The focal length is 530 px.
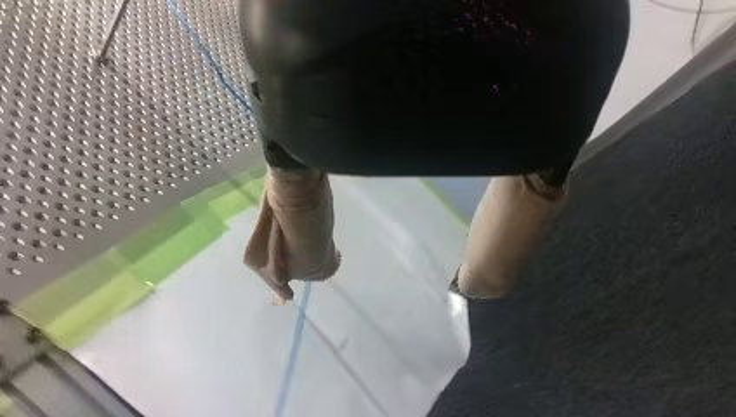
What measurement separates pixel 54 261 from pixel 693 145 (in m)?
0.671

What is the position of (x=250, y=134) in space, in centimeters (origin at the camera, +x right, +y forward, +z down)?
(-16.0, 68.5, -11.7)

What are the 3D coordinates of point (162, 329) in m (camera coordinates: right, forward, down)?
(-0.179, 0.448, 0.088)

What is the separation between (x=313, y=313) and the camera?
1.892 feet

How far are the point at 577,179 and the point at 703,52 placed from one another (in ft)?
2.343

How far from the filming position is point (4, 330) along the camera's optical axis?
1.213 ft

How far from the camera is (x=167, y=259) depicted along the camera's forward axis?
49.1 cm

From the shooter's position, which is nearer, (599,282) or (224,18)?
(599,282)

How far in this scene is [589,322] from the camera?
0.576 m

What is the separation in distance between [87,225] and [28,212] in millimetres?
44

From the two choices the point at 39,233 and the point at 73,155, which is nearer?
the point at 39,233

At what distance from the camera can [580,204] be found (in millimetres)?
734

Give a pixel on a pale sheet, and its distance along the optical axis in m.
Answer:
(382, 261), 0.721 m

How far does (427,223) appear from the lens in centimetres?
86.4

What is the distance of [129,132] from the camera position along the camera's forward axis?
55.4 cm

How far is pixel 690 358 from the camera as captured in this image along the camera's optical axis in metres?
0.411

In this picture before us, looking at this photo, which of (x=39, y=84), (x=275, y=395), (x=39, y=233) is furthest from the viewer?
(x=39, y=84)

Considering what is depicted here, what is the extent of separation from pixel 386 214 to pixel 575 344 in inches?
13.23
